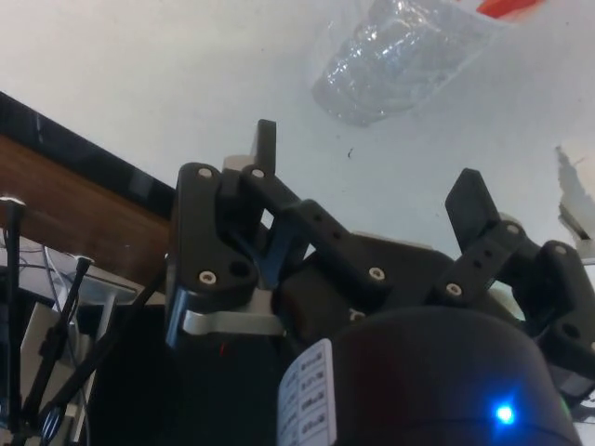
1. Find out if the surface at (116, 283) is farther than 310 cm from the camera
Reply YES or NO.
NO
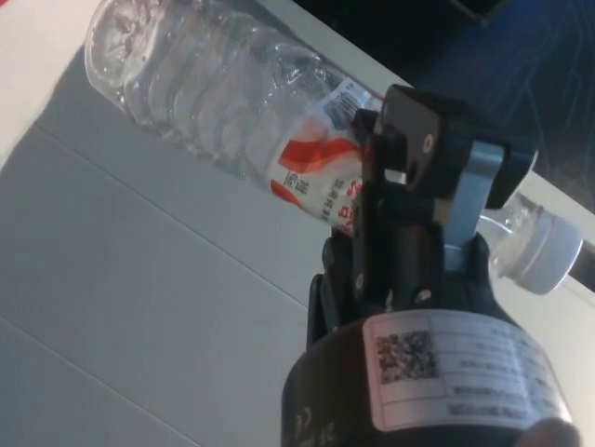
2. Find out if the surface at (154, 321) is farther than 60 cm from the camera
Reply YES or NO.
YES
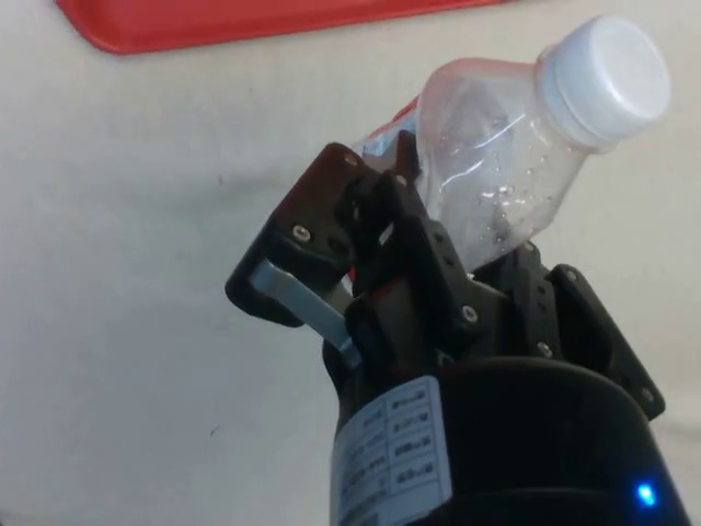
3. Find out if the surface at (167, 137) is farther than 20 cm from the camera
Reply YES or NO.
YES
